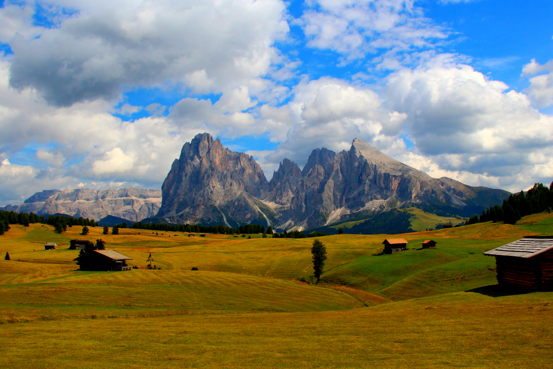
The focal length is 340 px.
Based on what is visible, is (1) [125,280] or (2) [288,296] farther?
(1) [125,280]

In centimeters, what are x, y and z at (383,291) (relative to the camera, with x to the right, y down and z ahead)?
(1851, 1866, 5803)

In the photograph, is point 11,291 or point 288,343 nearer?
point 288,343

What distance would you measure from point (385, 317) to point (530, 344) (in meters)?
11.7

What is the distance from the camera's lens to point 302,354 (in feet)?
54.8

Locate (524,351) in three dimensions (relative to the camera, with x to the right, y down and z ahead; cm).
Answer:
(1121, 756, 1471)

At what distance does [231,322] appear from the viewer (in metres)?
28.2

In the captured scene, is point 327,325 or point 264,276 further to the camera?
point 264,276

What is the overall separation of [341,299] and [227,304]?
16.7 metres

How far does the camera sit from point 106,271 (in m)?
71.1

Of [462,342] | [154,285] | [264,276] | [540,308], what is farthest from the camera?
[264,276]

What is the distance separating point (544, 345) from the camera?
50.0ft

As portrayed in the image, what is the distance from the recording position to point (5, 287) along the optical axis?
4846cm

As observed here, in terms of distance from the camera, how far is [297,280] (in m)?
75.8

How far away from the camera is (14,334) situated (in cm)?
2266

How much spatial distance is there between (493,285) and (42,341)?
144 ft

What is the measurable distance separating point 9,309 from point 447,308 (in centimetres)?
3867

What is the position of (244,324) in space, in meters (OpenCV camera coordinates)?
(-2.54, 11.23, 27.35)

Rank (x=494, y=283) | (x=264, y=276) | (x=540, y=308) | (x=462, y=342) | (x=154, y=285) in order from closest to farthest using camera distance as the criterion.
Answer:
(x=462, y=342)
(x=540, y=308)
(x=494, y=283)
(x=154, y=285)
(x=264, y=276)

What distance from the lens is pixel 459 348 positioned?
15956mm

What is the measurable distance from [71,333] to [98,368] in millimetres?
10390

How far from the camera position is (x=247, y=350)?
59.0 feet

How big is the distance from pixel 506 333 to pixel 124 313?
106 ft
